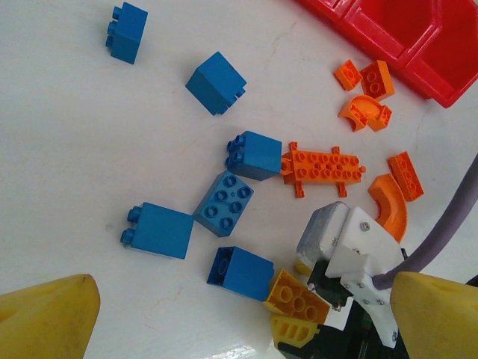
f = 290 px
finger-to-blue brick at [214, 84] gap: 20 centimetres
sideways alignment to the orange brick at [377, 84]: 18 centimetres to the right
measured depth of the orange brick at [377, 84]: 39 centimetres
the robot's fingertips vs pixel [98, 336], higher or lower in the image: higher
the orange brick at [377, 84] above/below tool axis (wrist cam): 2 centimetres up
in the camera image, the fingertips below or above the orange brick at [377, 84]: below
